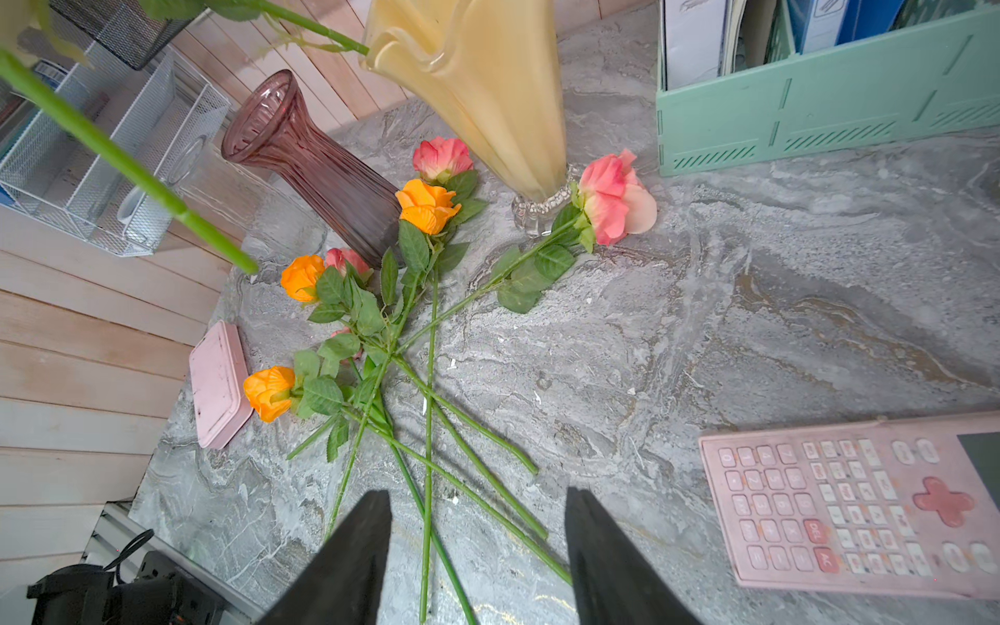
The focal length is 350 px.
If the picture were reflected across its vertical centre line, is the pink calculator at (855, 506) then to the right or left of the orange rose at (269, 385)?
Left
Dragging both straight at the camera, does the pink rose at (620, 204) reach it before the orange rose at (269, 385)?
Yes
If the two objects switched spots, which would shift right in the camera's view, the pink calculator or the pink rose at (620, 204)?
The pink rose
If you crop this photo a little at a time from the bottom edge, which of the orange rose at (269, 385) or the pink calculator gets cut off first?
The pink calculator
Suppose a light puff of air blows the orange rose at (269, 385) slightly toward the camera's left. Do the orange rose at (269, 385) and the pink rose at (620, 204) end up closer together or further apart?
Further apart
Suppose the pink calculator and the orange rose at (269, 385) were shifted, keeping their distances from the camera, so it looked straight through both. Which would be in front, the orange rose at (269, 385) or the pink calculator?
The pink calculator
